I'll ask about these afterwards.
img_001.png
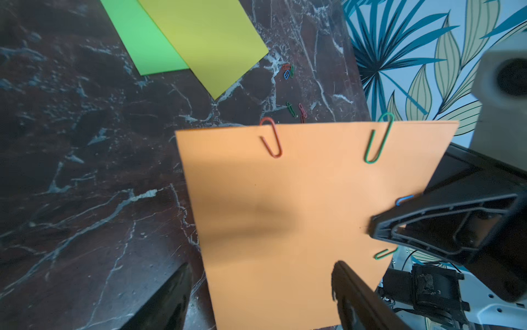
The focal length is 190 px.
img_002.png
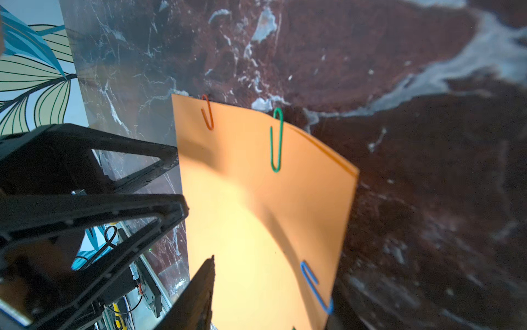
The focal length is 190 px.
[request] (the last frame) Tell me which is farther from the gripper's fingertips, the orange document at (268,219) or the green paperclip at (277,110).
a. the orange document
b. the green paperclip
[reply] b.
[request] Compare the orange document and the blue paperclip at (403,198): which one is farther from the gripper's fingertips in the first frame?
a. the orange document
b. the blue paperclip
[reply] b.
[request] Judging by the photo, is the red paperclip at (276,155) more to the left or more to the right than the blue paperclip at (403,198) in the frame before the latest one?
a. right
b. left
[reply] b.
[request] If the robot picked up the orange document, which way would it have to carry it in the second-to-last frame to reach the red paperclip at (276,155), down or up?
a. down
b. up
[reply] b.
